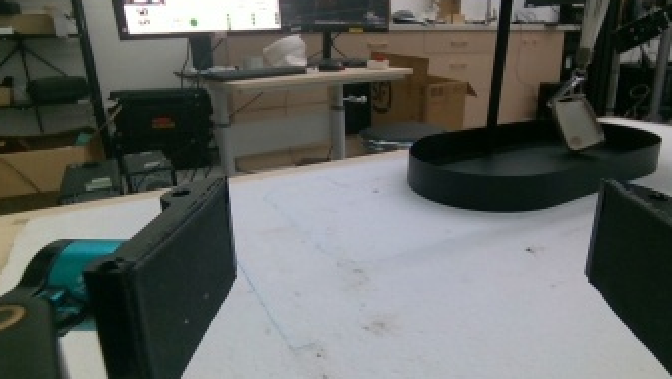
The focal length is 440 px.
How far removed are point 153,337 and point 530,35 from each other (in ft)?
10.80

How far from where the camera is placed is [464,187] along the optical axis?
0.37m

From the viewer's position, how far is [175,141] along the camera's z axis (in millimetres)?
2146

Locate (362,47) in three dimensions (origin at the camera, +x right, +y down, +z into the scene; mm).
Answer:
(152, -812, 2454)

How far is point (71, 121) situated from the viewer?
267.0 cm

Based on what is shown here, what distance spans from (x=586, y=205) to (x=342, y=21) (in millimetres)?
1742

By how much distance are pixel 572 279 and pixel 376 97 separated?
2.21 m

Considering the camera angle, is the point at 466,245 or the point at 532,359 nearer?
the point at 532,359

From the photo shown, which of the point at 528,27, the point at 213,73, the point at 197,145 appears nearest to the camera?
the point at 213,73

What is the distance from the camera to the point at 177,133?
2.13m

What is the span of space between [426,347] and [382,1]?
2.02 metres

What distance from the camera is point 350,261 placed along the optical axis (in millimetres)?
298

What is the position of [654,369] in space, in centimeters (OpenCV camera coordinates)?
(14.4, 8.2, 18.7)

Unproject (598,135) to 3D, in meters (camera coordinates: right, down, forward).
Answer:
(0.305, -0.063, 0.481)

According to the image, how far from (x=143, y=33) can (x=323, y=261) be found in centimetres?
154.8

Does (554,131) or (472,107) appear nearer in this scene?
(554,131)

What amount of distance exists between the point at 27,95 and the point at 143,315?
305.8 cm

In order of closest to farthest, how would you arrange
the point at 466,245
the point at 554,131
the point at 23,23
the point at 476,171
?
the point at 466,245, the point at 476,171, the point at 554,131, the point at 23,23

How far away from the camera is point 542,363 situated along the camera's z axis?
19.5 centimetres

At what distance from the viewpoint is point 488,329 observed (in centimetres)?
22.1

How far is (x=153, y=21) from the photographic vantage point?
1.56 m

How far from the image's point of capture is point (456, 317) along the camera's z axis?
23.2 centimetres
